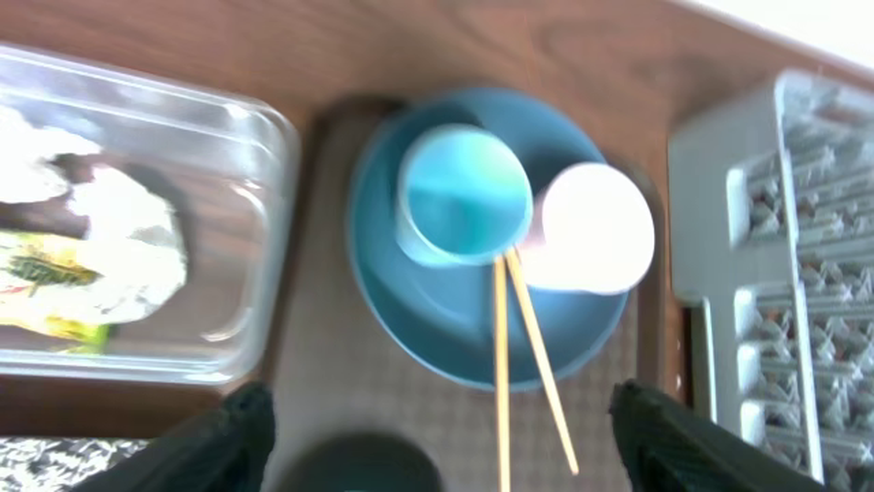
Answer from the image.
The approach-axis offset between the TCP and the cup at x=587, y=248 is 17 centimeters.
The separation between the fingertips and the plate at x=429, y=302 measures 22 centimeters.
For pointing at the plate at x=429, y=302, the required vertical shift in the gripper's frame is down.
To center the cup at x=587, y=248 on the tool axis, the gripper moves 9 centimeters right and 4 centimeters down.
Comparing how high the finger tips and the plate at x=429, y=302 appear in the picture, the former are lower.
